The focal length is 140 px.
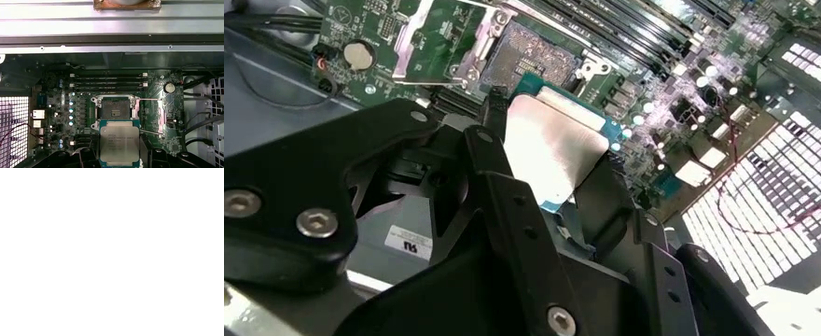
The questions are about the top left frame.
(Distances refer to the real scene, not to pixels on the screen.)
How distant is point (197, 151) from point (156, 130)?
102mm

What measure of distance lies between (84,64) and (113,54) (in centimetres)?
9.3

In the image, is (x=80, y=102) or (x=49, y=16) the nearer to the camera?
(x=80, y=102)

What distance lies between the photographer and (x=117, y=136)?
0.15m

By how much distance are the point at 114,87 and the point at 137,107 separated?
6.3cm

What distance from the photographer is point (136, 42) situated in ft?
0.48

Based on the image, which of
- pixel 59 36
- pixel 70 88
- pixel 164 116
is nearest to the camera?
pixel 59 36

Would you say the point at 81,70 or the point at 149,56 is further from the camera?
the point at 81,70

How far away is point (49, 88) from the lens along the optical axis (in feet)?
0.97

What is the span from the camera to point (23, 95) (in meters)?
0.24

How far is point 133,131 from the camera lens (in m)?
0.15

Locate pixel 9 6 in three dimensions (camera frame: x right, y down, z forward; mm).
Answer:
(-238, -183, 320)

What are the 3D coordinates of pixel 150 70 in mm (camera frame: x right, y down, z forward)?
(82, -33, 296)

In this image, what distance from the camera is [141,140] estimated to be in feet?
0.47

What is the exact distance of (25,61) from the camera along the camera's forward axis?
7.86 inches

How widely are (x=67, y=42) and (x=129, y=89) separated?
175mm

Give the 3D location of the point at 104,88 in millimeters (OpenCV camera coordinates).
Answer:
(-15, 6, 293)

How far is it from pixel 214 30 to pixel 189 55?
0.18 meters

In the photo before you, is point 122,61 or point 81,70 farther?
point 81,70

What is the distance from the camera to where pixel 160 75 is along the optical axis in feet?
0.97

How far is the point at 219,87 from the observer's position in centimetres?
27.3

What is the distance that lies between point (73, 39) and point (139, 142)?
0.13 m

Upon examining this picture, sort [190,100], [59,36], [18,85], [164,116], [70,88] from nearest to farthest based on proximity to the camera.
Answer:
[59,36] < [18,85] < [164,116] < [70,88] < [190,100]
